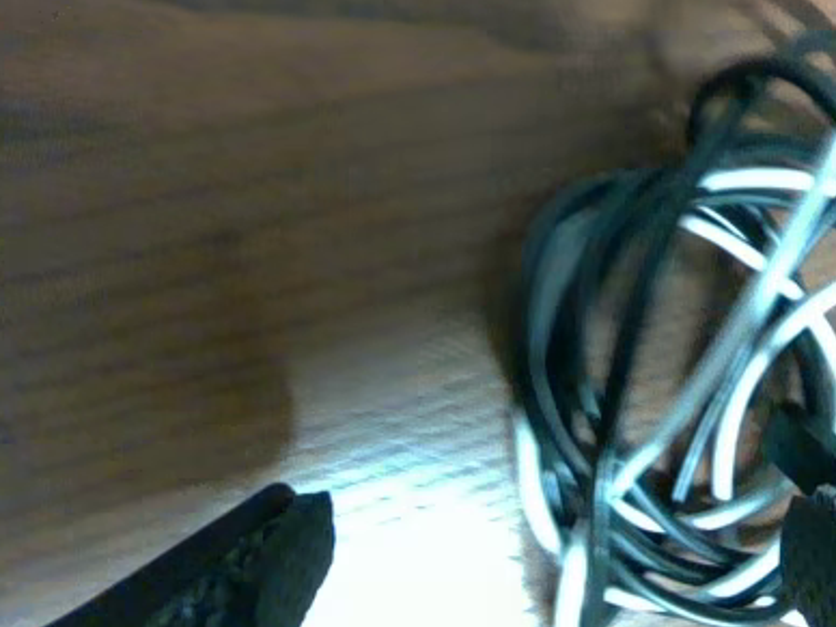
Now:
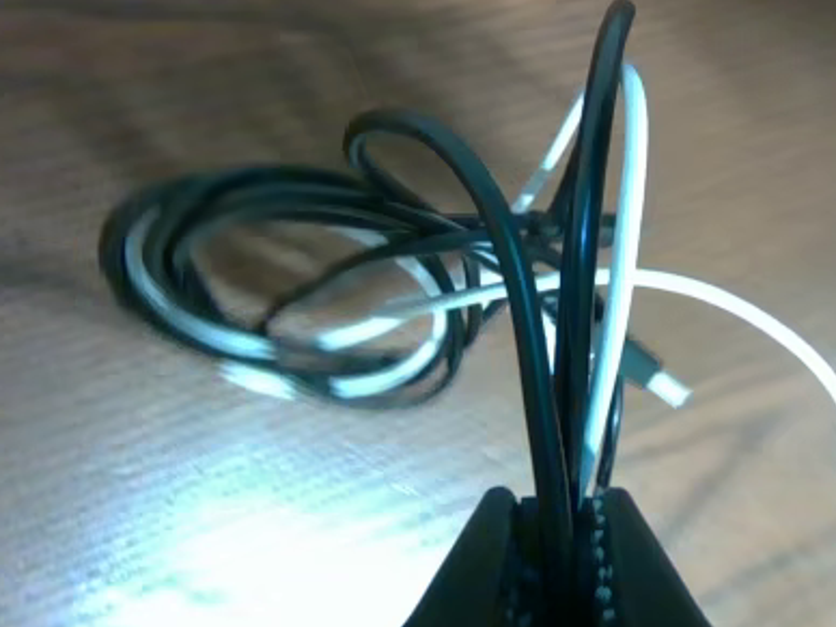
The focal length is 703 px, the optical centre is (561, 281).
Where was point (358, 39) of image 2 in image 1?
[633, 70]
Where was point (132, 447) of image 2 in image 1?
out of view
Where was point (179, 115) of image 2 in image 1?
[318, 199]
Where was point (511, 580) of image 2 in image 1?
on the gripper
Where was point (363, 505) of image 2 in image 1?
out of view
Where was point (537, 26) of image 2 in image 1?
out of view
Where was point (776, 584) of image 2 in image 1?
out of view
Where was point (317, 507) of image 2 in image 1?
out of view
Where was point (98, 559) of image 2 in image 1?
out of view
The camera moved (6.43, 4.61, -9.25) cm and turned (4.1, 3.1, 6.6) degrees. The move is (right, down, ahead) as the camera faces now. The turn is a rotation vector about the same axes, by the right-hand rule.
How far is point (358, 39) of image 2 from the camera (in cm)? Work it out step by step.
In image 1: (633, 70)
Lens distortion: small
With the camera's turn undone = (633, 70) rotated by (-4.1, -3.1, -6.6) degrees = (573, 120)
Parallax in x = 573 - 358 = 215 px
Pixels from centre = 573 - 561 = 12 px
Depth = (focal length × move right - pixels from centre × move ahead) / parallax = (703 × 6.43 - 12 × (-9.25)) / 215 = (4520.29 - (-111)) / 215 = 4631.29 / 215 = 21.5 cm
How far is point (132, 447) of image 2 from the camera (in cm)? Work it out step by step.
In image 1: out of view, so can't triangulate
Depth by eye ≈ 19.2 cm
